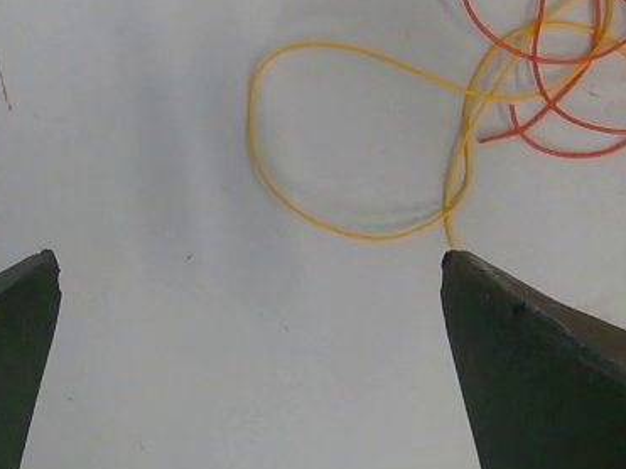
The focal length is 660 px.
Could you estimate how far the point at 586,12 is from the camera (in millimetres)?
274

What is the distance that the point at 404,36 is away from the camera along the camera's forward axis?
0.283 m

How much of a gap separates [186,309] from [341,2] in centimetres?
15.8

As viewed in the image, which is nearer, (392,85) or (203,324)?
(392,85)

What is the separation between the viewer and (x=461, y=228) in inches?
11.55

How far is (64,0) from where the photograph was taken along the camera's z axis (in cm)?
29.6

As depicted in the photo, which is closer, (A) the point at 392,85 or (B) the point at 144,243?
(A) the point at 392,85

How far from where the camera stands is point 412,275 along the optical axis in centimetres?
29.9

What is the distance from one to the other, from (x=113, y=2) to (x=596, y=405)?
0.902 feet

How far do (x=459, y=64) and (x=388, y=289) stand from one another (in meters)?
0.102

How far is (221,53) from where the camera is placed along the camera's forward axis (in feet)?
0.959

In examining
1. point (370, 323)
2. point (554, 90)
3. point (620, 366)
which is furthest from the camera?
point (370, 323)

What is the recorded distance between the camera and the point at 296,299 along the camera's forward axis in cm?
30.6

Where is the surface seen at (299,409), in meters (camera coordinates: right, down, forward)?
(-0.007, 0.081, 0.314)

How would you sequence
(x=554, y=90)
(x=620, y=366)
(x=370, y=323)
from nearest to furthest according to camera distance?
(x=620, y=366) → (x=554, y=90) → (x=370, y=323)

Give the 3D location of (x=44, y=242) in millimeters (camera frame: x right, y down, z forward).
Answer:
(-132, 4, 315)

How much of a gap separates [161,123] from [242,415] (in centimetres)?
14.3

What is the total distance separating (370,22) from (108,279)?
17.1 centimetres

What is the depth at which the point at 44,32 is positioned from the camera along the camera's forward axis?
299 millimetres

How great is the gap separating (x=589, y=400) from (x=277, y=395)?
0.237m

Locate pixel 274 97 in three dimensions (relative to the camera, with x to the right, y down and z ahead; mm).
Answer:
(-18, -62, 293)

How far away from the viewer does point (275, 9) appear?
287 mm
